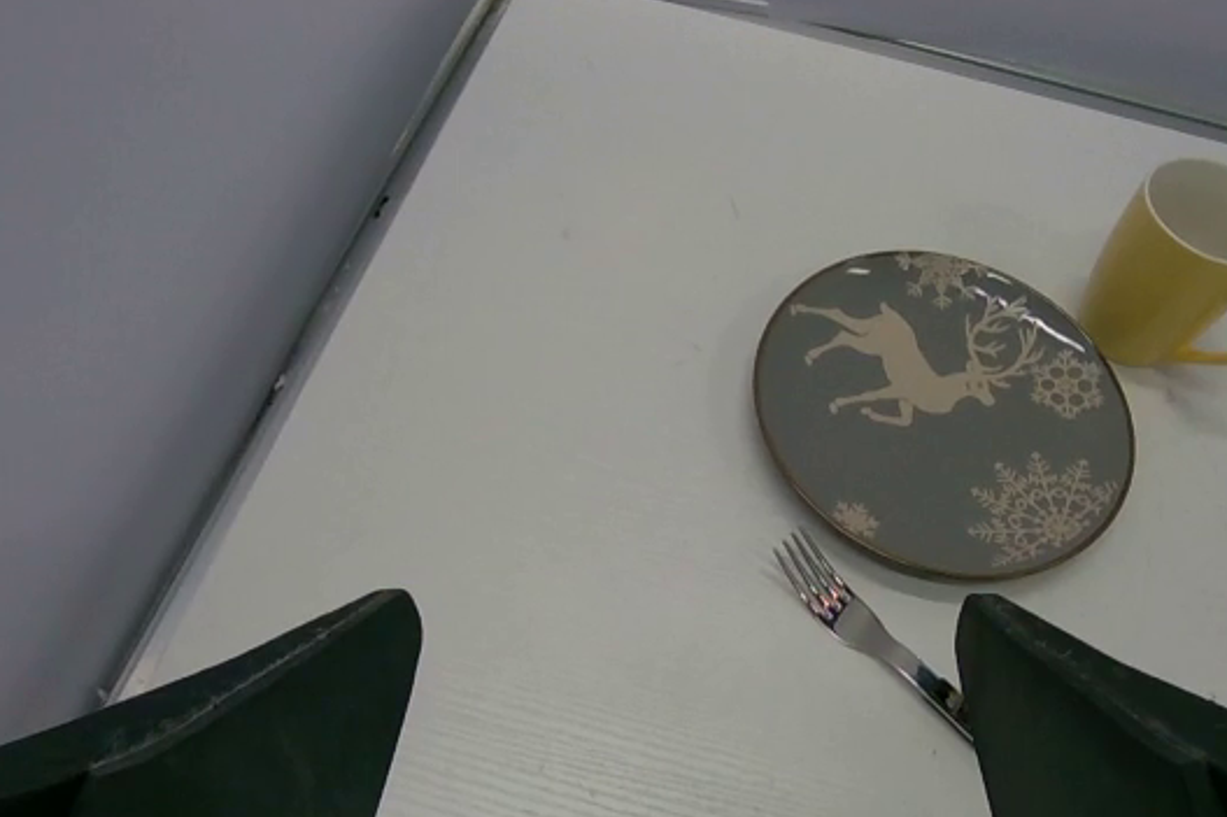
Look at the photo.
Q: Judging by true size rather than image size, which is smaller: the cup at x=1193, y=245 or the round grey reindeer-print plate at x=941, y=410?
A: cup
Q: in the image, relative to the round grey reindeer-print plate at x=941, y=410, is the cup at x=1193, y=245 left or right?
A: right
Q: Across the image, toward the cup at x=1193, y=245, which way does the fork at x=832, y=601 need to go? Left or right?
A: right
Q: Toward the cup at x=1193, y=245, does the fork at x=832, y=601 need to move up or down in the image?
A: up
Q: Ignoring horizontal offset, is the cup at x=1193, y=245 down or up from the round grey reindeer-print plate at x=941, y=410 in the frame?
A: up
